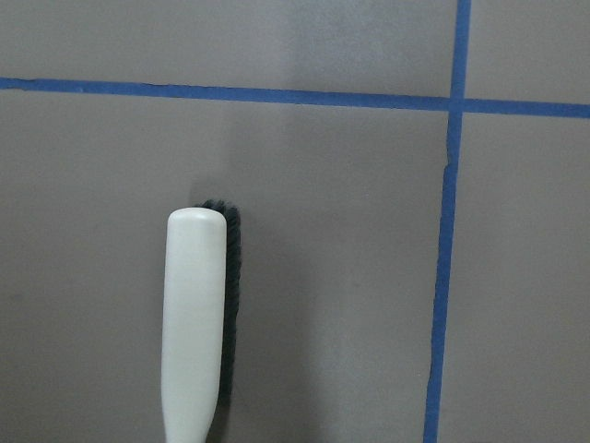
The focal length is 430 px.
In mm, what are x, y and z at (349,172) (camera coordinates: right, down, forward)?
(40, -36, 320)

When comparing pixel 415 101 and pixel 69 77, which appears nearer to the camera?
pixel 415 101

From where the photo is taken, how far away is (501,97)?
1.016 ft

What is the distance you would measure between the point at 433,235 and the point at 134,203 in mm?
231

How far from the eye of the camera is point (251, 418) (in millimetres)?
329

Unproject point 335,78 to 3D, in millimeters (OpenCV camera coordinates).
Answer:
(29, -106, 319)

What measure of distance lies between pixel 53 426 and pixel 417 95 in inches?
15.20

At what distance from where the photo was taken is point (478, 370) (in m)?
0.315

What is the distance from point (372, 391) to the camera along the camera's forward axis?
0.321 metres

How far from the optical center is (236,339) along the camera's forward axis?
32.9 centimetres

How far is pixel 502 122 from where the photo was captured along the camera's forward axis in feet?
1.017

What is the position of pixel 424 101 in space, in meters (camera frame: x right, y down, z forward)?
(0.095, -0.088, 0.314)

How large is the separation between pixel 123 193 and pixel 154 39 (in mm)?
122

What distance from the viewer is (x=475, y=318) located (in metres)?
0.314

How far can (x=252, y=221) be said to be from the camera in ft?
1.071

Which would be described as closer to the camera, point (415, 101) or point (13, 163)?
point (415, 101)

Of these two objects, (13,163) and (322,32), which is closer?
(322,32)

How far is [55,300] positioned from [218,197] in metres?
0.155

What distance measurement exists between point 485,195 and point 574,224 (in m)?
0.067

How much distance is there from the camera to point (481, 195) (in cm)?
31.2

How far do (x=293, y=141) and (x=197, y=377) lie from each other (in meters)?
0.179
